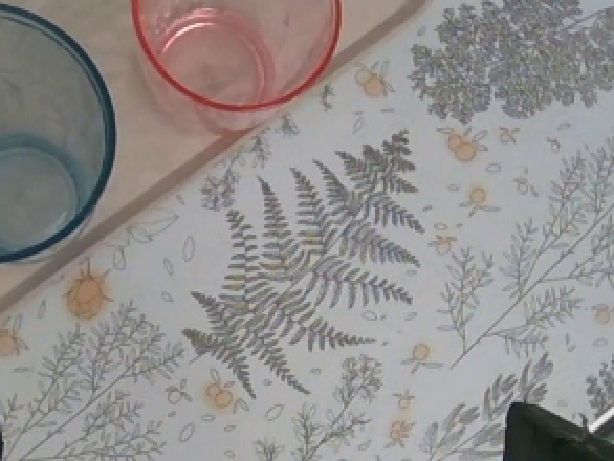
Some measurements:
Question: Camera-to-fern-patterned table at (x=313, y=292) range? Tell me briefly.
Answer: Approximately 421 mm.

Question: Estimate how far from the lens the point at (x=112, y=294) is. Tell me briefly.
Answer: 396 mm from the camera.

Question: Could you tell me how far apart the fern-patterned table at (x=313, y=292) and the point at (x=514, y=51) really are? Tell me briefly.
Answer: 173 mm

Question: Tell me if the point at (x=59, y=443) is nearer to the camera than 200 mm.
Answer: nope

